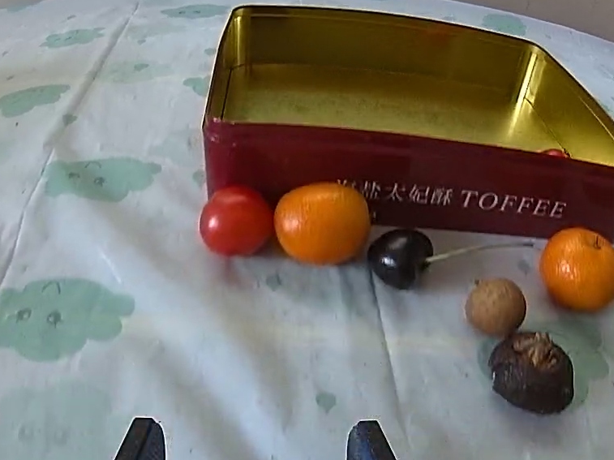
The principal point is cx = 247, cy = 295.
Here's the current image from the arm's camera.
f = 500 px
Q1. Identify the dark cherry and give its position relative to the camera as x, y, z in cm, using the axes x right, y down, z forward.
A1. (5.9, -1.8, 19.5)

